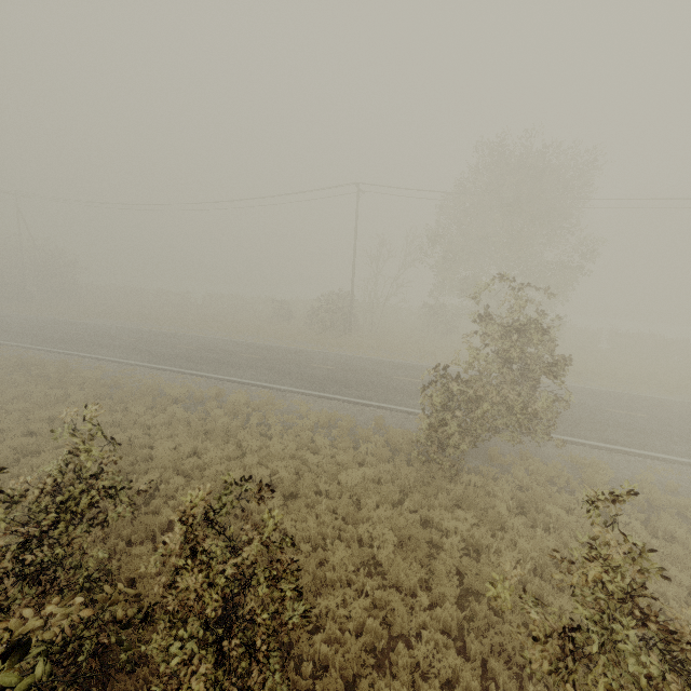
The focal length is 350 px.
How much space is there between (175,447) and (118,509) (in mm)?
8091

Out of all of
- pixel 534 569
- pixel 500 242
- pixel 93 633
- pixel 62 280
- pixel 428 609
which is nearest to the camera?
pixel 93 633

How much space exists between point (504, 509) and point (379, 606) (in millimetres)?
4203

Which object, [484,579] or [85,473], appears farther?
[484,579]

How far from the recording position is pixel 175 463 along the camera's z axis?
10.9 metres

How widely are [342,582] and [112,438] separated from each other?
18.3 ft

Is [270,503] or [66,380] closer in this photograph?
[270,503]

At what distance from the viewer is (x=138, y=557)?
25.3 feet

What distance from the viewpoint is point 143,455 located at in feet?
37.4

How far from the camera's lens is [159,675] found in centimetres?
571

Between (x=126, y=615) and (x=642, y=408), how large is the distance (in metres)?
20.7

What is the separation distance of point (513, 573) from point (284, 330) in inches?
1053

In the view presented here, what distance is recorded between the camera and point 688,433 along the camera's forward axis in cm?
1395

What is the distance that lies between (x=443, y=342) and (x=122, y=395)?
877 inches

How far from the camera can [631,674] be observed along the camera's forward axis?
302cm

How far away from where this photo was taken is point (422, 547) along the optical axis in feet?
26.2

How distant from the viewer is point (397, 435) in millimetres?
12680

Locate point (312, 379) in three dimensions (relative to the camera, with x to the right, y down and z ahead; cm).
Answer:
(-175, 181, 1834)

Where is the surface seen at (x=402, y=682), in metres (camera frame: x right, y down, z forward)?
(0.91, 5.42, 5.55)

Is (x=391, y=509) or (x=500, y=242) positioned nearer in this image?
(x=391, y=509)

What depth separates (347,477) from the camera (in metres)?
10.0

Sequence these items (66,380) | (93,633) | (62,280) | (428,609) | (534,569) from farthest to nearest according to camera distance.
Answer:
(62,280) > (66,380) > (534,569) > (428,609) > (93,633)
